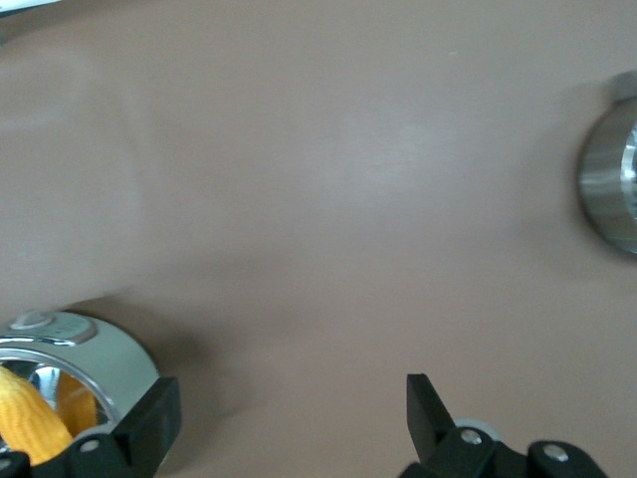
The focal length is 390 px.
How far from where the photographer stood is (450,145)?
536 mm

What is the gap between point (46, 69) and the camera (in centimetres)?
49.2

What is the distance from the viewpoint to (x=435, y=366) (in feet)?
1.847

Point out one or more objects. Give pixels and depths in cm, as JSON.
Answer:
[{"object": "pot", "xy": [75, 363], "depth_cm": 39.7}]

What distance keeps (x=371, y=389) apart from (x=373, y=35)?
0.496 meters

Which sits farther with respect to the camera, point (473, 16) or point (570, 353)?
point (570, 353)

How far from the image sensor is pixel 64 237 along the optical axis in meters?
0.512

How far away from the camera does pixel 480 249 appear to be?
552 mm

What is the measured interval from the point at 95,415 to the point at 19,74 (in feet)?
1.472

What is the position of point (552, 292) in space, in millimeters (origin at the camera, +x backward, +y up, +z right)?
(-566, -77, 343)

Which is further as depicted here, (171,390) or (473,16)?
(473,16)

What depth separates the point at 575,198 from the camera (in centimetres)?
55.5

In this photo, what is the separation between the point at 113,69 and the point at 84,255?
0.249 m

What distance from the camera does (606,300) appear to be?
573 millimetres

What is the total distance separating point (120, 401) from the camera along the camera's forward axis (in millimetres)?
411

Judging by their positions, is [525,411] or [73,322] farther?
[525,411]

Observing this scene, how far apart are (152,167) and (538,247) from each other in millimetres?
555

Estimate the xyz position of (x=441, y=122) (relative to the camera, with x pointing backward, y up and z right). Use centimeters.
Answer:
(-53.2, 16.3, 16.7)
